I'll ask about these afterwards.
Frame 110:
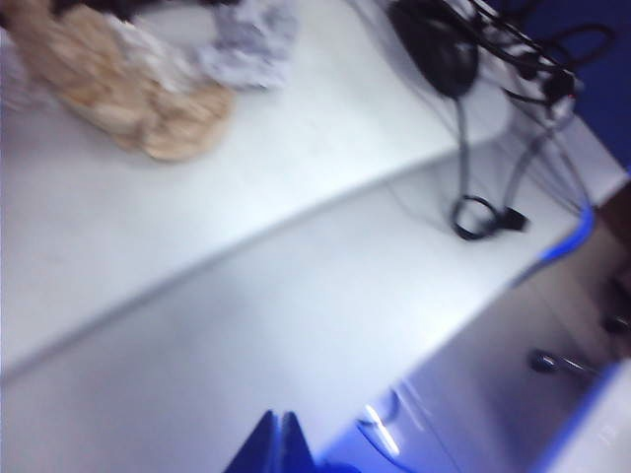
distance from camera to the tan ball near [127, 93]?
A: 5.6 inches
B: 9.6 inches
B
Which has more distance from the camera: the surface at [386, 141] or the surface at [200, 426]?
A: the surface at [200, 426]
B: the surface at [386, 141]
B
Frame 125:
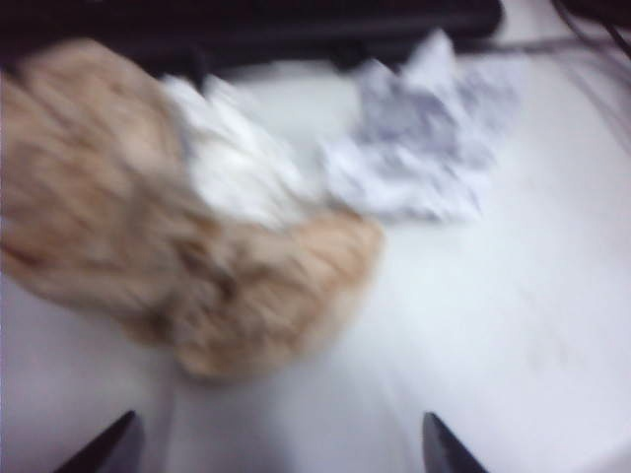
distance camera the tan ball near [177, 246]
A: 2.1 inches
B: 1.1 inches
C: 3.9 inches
C
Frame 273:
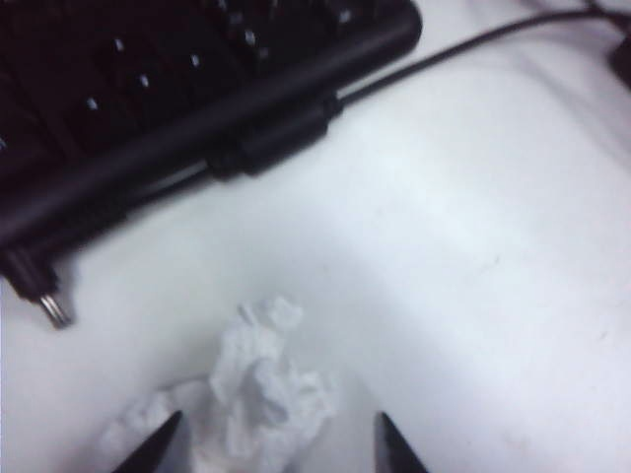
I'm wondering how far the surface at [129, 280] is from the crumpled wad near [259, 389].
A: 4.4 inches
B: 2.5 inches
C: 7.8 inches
B
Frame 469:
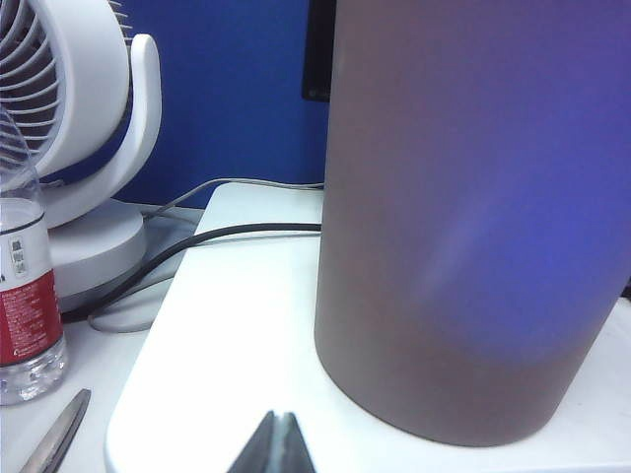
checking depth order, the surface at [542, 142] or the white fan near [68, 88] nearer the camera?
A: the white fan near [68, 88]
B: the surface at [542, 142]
B
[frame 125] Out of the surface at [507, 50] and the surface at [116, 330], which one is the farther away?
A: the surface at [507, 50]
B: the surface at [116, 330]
A
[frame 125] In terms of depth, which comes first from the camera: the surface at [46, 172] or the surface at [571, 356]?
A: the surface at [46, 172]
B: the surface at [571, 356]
A
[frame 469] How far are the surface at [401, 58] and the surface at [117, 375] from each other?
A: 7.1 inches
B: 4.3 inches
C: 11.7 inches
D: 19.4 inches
C
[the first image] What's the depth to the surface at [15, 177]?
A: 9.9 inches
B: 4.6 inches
A
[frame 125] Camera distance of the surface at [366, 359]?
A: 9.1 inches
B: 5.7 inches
B
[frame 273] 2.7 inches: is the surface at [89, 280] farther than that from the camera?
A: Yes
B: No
A
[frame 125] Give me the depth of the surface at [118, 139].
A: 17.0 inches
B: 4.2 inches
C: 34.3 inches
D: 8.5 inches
B
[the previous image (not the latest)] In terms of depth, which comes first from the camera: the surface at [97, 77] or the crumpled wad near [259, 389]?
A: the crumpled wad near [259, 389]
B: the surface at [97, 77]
A
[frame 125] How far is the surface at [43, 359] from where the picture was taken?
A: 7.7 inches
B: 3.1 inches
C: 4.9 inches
C
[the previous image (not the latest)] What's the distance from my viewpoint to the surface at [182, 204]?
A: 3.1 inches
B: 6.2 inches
B
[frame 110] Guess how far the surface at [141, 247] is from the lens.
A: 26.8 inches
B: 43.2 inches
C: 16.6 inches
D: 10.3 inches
D
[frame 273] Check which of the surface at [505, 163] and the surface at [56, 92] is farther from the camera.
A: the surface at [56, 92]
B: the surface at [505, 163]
B
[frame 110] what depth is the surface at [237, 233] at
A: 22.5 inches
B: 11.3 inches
B
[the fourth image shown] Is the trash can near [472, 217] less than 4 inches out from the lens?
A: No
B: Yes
A
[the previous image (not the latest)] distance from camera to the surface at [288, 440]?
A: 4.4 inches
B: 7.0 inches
A
